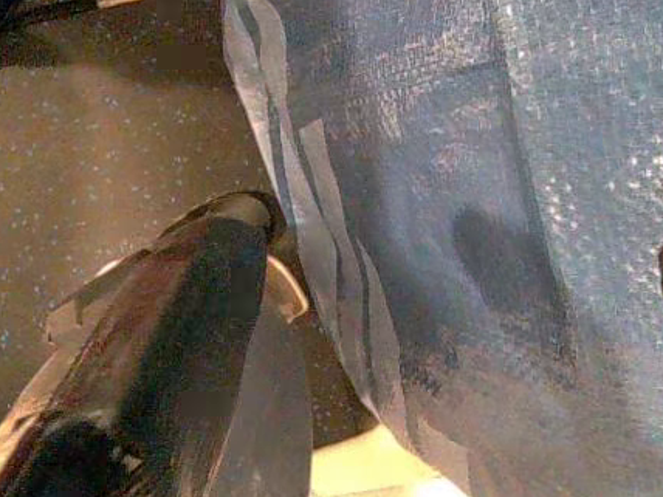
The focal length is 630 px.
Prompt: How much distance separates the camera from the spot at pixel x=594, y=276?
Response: approx. 4.8 in

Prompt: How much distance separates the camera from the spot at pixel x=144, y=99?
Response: approx. 23.5 in

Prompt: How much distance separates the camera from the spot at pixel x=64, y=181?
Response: approx. 24.0 in

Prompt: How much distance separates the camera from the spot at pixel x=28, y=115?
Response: approx. 23.4 in

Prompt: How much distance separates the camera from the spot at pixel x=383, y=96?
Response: approx. 7.4 in

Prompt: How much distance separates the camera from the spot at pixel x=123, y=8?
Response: approx. 22.7 in

